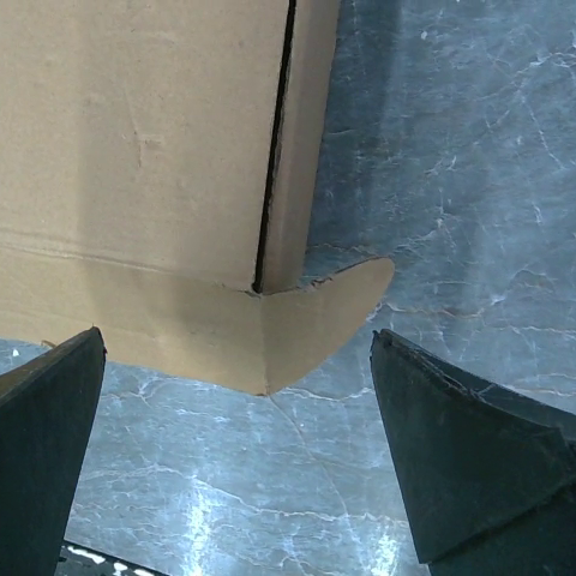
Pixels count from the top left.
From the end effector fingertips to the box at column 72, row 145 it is 3.3 in.
